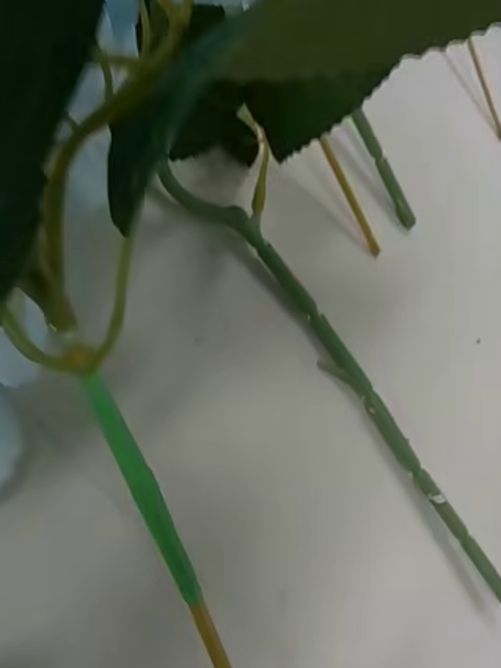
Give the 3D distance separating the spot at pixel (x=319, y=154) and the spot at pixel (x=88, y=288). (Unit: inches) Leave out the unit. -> 4.7
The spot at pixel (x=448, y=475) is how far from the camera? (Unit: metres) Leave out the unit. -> 0.230
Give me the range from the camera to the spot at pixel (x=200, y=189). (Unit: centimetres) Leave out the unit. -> 19.9
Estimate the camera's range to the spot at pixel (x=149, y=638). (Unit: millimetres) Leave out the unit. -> 144
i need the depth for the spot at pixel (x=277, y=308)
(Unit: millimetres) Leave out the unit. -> 204
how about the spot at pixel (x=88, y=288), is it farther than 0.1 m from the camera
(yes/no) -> yes
